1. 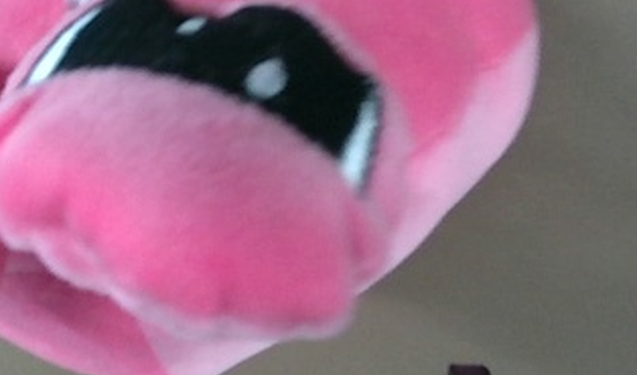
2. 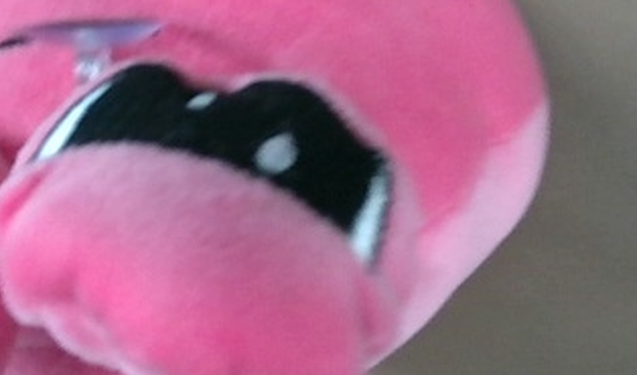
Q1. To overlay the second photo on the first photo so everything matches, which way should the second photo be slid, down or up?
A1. Up

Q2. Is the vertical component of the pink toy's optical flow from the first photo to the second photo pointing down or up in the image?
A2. Down

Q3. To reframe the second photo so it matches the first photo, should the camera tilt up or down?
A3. Down

